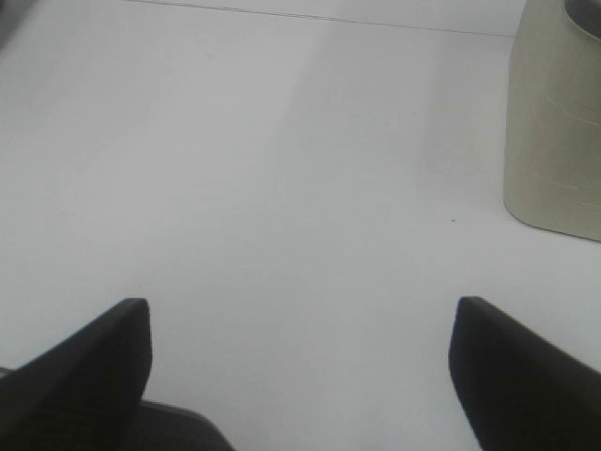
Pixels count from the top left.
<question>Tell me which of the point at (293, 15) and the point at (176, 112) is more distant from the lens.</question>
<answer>The point at (293, 15).</answer>
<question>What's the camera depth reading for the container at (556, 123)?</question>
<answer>36.3 cm.</answer>
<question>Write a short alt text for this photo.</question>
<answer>A mostly bare white tabletop with part of a beige-grey object at the right edge and dark gripper parts at the bottom.</answer>
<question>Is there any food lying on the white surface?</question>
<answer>No, there isn't.</answer>
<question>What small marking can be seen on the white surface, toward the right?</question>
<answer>There is a tiny dark speck on the otherwise plain surface.</answer>
